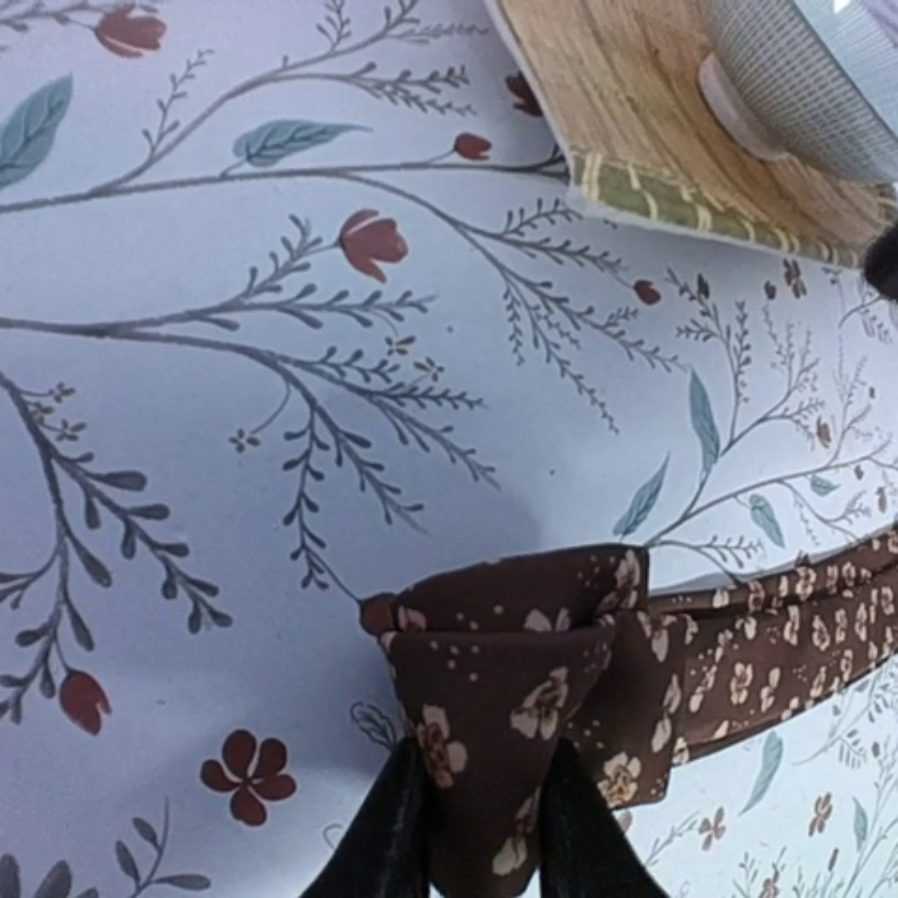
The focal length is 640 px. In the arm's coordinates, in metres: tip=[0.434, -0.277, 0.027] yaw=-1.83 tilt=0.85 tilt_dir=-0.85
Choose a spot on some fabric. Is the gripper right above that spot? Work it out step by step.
Fabric: at (517, 653)
Going straight down, the gripper lands at: (420, 734)
Offset right in the image ≈ -0.008 m (measured parallel to the ground, though from here the point appears right of the landing spot)
Offset up in the image ≈ 0.021 m
Image right, in the arm's axes = (cos(yaw), sin(yaw)) = (cos(-1.83), sin(-1.83)) = (-0.256, -0.967)
Image up, in the arm's axes = (-sin(yaw), cos(yaw)) = (0.967, -0.256)
Move = offset right × image right + offset up × image up = -0.008 × (-0.256, -0.967) + 0.021 × (0.967, -0.256) = (0.022, 0.002) m
Target = tip + move = (0.434, -0.277) + (0.022, 0.002) = (0.456, -0.275) m
Length of the move = √(0.022² + 0.002²) = 0.022 m
Lined up (within 0.02 m)? 0.022 ≥ 0.02, so no
